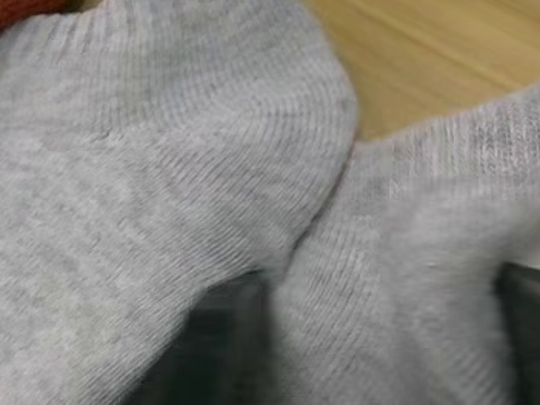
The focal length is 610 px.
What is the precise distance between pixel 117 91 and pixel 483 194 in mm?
71

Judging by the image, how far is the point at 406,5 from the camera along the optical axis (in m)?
0.14

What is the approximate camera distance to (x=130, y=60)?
12.1cm

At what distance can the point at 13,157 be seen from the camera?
11.5cm

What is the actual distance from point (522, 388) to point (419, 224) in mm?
32

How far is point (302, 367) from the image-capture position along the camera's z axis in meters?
0.09

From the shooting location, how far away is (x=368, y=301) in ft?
0.32

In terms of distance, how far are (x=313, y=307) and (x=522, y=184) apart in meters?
0.04

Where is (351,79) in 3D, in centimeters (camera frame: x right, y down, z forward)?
(1.8, -2.7, 13.0)

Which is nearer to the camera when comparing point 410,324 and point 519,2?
point 410,324

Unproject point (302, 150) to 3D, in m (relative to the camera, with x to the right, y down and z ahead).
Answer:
(0.006, -0.009, 0.110)

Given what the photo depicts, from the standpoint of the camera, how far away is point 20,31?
5.17 inches

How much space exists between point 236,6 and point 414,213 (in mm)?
60

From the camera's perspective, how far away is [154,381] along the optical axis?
2.78 inches

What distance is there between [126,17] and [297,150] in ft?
0.15

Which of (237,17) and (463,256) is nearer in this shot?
(463,256)

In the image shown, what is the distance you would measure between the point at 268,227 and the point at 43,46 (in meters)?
0.06

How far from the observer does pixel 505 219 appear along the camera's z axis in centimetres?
9.2

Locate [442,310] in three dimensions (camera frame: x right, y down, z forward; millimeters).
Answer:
(27, 17, 90)

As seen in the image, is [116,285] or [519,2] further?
[519,2]

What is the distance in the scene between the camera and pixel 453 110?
0.412 ft
